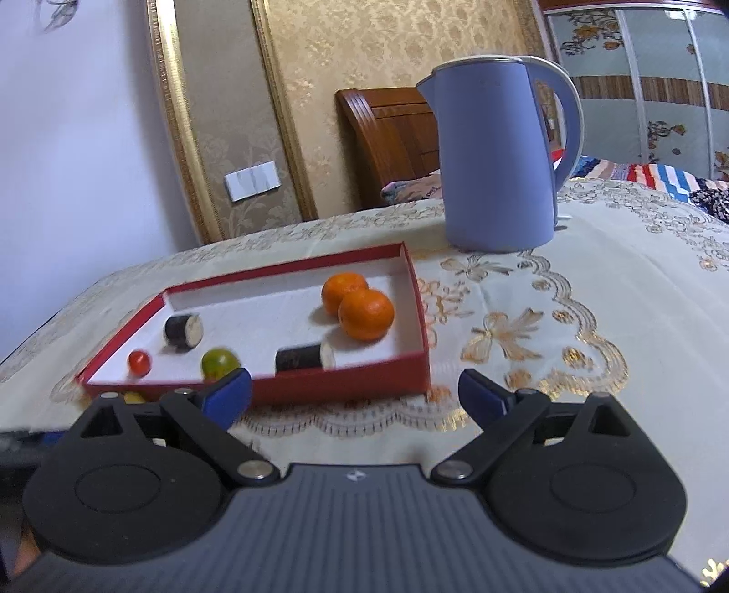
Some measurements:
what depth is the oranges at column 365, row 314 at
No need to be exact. 255 mm.
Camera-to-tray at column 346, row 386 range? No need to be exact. 202 mm.
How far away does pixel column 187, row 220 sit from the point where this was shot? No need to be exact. 1005 mm.
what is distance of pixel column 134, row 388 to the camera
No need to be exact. 222 mm.
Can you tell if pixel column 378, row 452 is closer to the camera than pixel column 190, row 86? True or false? True.
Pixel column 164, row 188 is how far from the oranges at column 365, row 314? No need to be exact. 977 mm.
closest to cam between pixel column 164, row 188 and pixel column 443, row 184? Pixel column 443, row 184.
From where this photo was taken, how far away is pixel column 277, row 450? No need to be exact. 187 mm.
